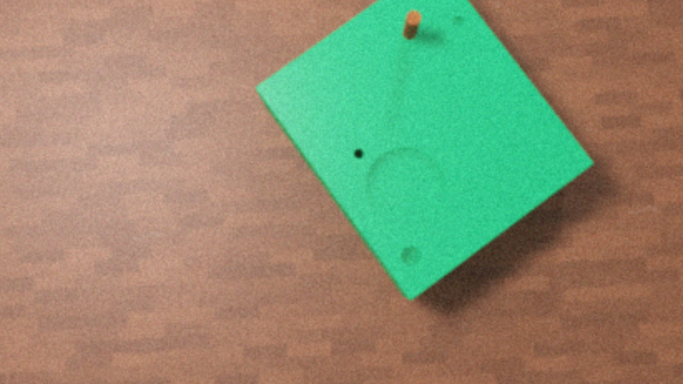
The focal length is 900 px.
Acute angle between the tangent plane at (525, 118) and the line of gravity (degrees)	90
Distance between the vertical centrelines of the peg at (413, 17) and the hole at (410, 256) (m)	0.145
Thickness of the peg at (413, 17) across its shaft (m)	0.009
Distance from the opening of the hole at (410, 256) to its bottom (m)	0.006
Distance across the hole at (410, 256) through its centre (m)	0.012
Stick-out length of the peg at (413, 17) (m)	0.038
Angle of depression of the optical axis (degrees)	86
